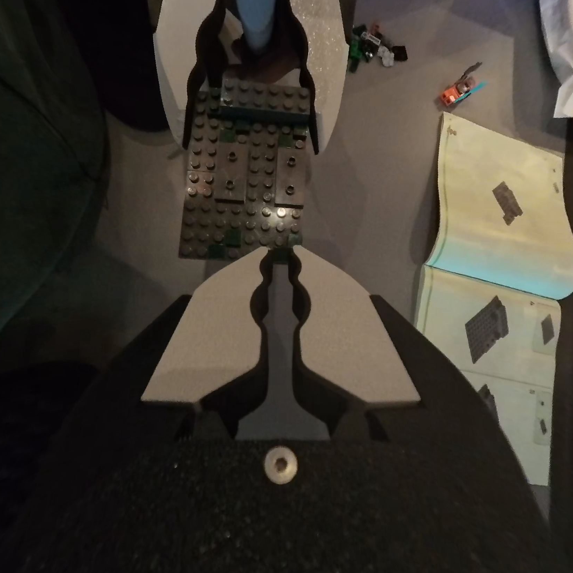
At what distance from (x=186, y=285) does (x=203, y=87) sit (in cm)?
17.9

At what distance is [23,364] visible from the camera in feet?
0.727

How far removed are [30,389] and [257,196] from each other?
0.712 ft

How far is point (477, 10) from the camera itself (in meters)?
0.347

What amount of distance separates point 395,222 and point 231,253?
8.73 inches

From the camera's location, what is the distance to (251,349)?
7.7cm

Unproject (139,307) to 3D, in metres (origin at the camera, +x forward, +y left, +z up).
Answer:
(0.242, 0.127, -0.017)

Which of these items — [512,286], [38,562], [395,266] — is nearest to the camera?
[38,562]

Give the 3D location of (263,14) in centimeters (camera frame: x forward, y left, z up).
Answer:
(16.0, 1.4, 16.7)

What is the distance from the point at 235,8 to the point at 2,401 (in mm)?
316

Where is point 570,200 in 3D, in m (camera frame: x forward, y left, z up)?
(0.356, -0.358, 0.111)

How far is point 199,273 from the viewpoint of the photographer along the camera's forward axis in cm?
25.4

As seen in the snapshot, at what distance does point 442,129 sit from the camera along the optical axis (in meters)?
0.320

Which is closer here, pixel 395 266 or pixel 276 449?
pixel 276 449

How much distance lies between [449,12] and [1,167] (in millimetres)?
501

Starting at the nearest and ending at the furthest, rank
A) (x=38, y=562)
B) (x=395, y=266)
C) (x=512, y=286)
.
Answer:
(x=38, y=562), (x=395, y=266), (x=512, y=286)

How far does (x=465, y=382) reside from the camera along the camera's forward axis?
0.070 meters

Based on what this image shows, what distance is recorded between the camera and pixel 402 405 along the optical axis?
6.6cm

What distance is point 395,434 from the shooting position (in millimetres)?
60

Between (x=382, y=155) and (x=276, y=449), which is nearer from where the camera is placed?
(x=276, y=449)

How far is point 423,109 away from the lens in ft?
1.046

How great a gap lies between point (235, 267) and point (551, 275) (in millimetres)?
373
